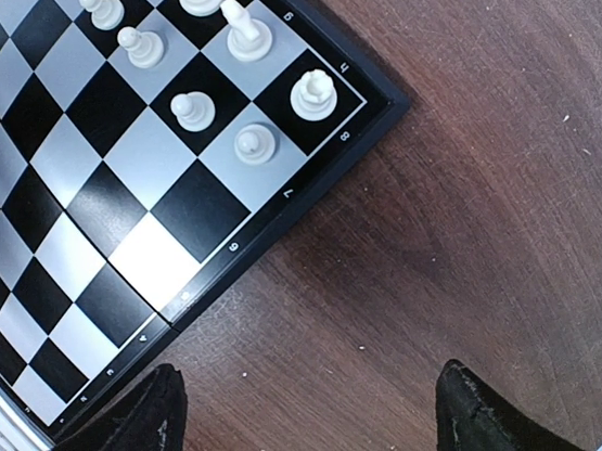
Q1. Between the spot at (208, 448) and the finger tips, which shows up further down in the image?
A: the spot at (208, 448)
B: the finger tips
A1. A

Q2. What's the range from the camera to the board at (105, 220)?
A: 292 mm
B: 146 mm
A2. B

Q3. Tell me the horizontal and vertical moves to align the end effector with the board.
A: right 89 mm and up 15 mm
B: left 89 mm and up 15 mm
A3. B

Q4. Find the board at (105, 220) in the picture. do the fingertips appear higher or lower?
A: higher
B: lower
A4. B

